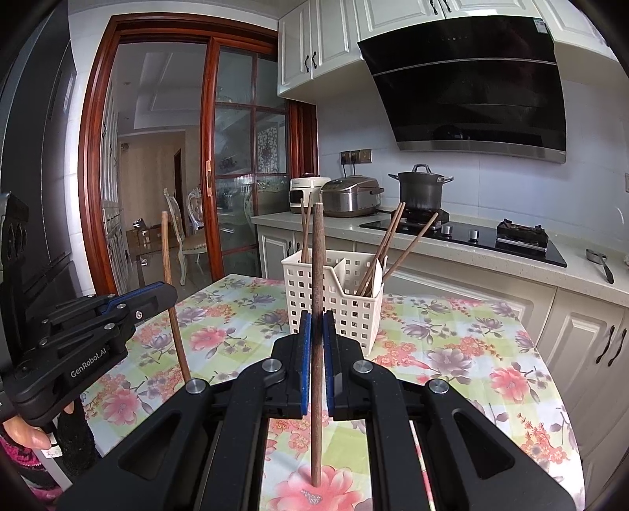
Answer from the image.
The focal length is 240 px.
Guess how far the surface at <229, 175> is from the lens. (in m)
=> 1.455 meters
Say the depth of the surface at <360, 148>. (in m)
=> 1.451 meters
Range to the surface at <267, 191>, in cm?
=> 169.7 centimeters
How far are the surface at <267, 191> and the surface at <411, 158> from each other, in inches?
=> 40.1 inches
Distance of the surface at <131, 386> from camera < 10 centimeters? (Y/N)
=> N
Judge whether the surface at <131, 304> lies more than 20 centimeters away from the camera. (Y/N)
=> N
